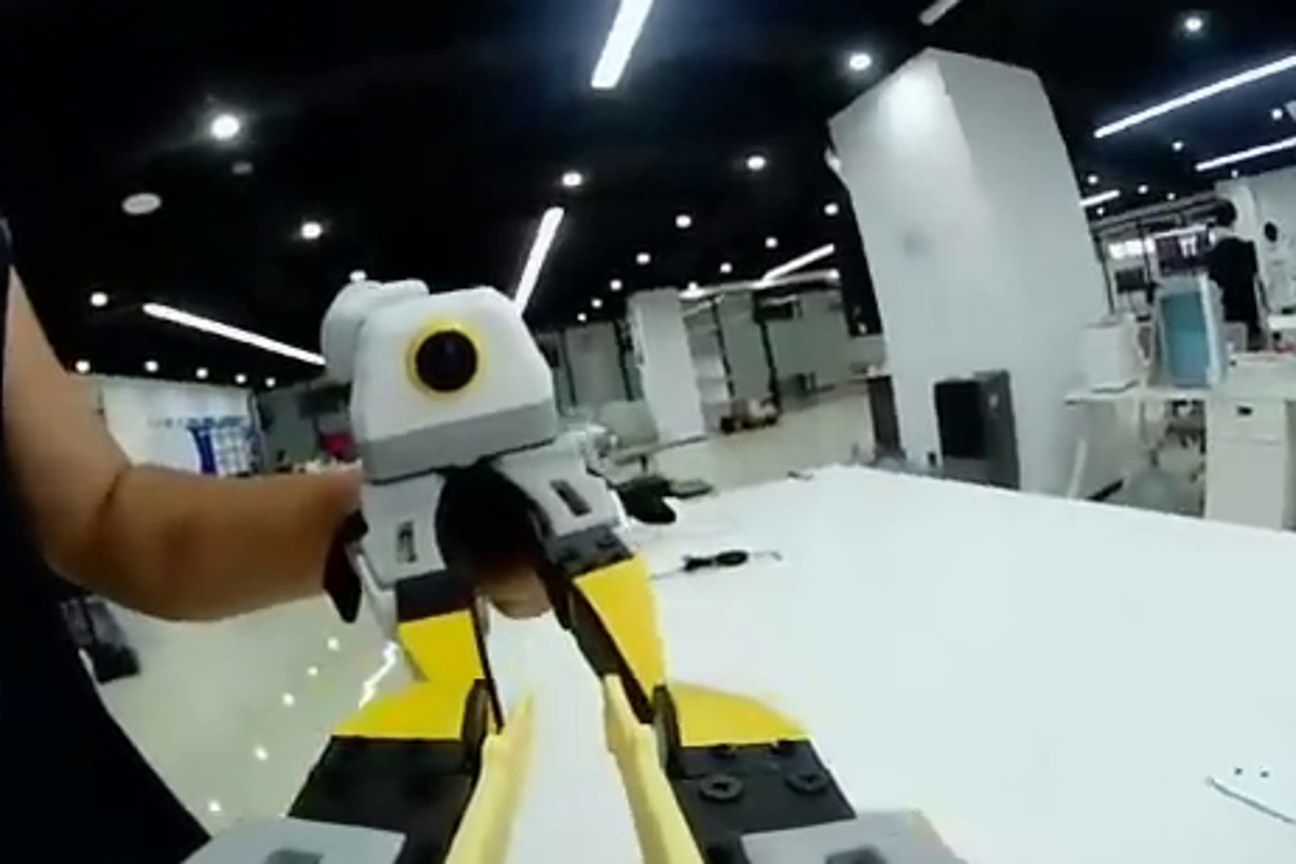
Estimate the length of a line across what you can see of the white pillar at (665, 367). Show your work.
Real size ≈ 150.0 cm
Opposite edges: (650, 294), (681, 442)
Size in the image = √((681 - 650)² + (442 - 294)²) = 151 px
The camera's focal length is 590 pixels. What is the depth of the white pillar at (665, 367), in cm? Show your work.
Distance = focal length × real size / size in the image = 590 × 150.0 / 151 = 586.1 cm
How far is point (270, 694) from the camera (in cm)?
271.0
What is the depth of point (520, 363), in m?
0.218
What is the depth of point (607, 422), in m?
5.873
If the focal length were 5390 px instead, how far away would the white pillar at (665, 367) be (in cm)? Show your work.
Distance = focal length × real size / size in the image = 5390 × 150.0 / 151 = 5354.3 cm
